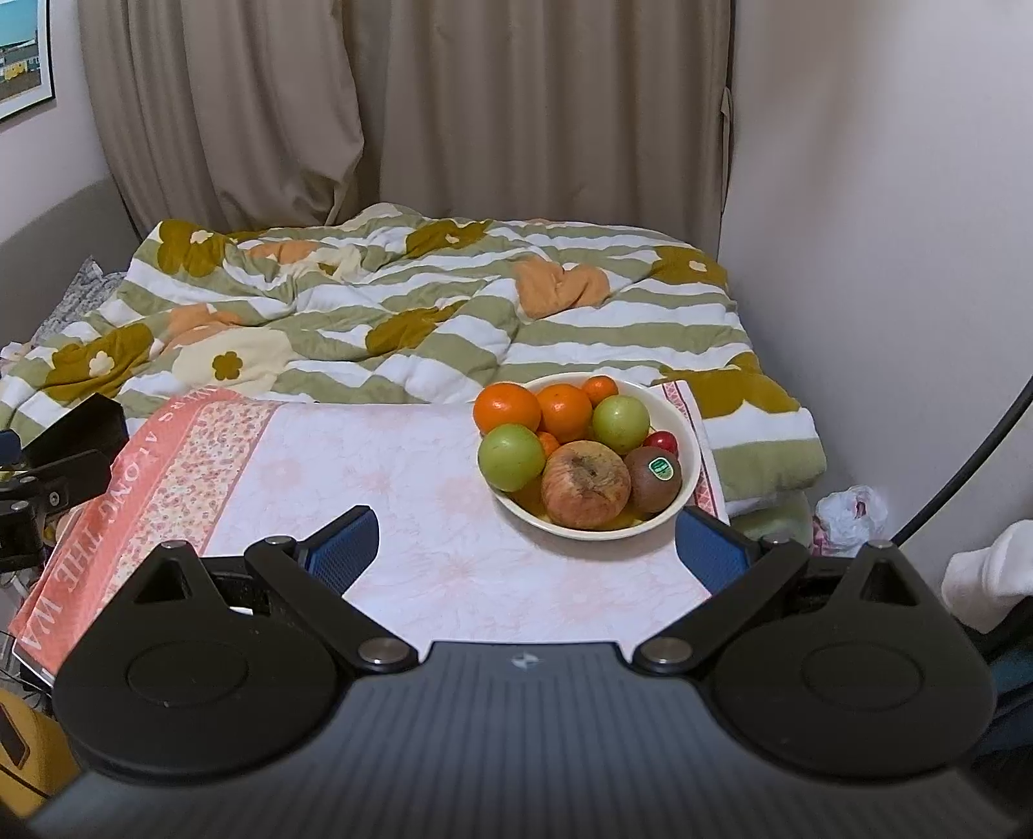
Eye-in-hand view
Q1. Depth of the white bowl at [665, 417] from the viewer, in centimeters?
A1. 47 cm.

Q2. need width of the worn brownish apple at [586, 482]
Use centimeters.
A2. 7 cm.

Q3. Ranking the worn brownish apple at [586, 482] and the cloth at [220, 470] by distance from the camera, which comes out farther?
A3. The cloth.

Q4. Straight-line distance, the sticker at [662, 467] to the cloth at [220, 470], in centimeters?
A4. 44 cm.

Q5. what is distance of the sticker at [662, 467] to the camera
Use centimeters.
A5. 39 cm.

